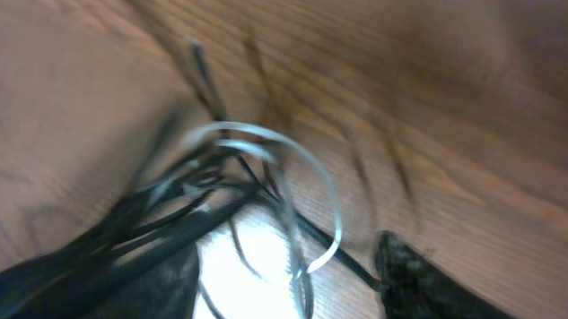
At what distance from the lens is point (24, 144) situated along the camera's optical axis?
314mm

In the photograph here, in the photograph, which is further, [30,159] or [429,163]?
[30,159]

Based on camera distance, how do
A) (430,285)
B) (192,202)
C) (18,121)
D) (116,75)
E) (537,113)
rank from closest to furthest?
(430,285)
(537,113)
(192,202)
(116,75)
(18,121)

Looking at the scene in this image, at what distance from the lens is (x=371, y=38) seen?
9.37 inches

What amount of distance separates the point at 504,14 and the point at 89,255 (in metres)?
0.412

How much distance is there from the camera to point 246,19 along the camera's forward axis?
0.264 m

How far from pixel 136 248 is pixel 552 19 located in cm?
38.3

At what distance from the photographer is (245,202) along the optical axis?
0.829 feet

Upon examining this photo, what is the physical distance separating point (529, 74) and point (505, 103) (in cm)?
2.6

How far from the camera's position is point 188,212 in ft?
0.867

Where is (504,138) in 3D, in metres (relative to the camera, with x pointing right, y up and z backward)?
(0.161, 0.015, -0.212)

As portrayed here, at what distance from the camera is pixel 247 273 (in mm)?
249

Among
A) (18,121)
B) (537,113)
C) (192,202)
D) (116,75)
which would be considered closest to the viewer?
(537,113)

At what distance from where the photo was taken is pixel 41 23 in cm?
32.0

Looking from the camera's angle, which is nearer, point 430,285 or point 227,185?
point 430,285

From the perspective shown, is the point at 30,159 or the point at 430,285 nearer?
the point at 430,285

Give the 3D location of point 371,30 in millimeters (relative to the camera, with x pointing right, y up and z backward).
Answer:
(71, 106, -239)

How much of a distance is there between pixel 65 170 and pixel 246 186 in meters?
0.202

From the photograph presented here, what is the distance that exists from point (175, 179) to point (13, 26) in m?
0.279

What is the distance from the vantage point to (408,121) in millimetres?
227

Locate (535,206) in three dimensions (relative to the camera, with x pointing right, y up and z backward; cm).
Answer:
(17.7, -3.3, -20.5)

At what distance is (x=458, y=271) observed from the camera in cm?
21.3

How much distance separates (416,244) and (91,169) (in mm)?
310
